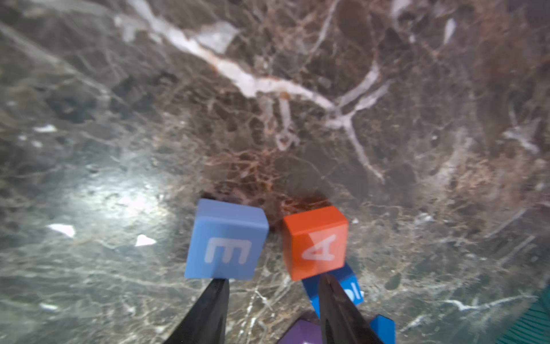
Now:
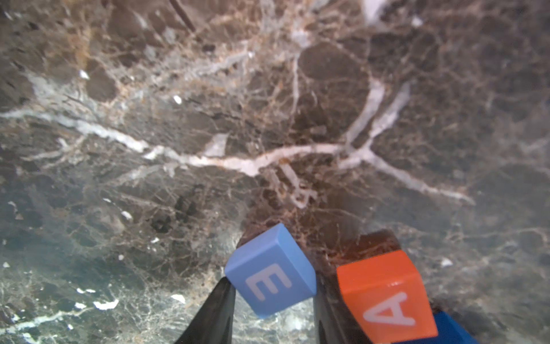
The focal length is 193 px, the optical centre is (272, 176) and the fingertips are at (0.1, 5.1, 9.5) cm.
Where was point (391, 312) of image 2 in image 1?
[322, 250]
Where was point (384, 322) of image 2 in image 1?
[314, 259]
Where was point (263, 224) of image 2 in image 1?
[236, 155]
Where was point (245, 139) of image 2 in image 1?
[256, 50]
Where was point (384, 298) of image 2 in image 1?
[321, 239]
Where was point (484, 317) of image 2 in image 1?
[357, 260]
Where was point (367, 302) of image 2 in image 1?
[308, 242]
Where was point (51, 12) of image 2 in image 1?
out of view
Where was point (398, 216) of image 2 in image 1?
[344, 180]
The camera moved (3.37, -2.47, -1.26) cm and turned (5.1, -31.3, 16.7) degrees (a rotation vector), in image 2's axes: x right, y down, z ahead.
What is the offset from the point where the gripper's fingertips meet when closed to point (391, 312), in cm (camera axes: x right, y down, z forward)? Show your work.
Match in image 1: (322, 250)
Lens distortion: small
With the camera's turn undone = (322, 250) rotated by (-5.1, 31.3, -16.7) degrees = (514, 262)
Shift in x = 514 - 391 = 123 px
Pixels from centre = 514 - 272 = 242 px
Depth = (focal length * move right - pixels from centre * move ahead) / shift = (193 * 3.37 - 242 * (-1.26)) / 123 = (650.41 - (-304.92)) / 123 = 955.33 / 123 = 7.8 cm
Right of the camera ~ 4.8 cm
Down from the camera ~ 5.1 cm
From the fingertips = (right, down, depth) - fingertips = (4.8, 5.1, 7.8) - (0.1, 5.1, 9.5) = (4.7, 0.0, -1.7) cm
If I closed now, would that point be between the fingertips? maybe
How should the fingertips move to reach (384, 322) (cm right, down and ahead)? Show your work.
Match in image 1: (314, 259)
Lens distortion: small
With the camera's turn undone = (314, 259) rotated by (-5.1, 31.3, -16.7) degrees = (503, 277)
Shift in x = 503 - 384 = 119 px
Pixels from centre = 503 - 272 = 231 px
Depth = (focal length * move right - pixels from centre * move ahead) / shift = (193 * 3.37 - 231 * (-1.26)) / 119 = (650.41 - (-291.06)) / 119 = 941.47 / 119 = 7.9 cm
Right of the camera ~ 4.6 cm
Down from the camera ~ 5.6 cm
From the fingertips = (right, down, depth) - fingertips = (4.6, 5.6, 7.9) - (0.1, 5.1, 9.5) = (4.5, 0.5, -1.6) cm
If I closed now, would that point be between the fingertips? maybe
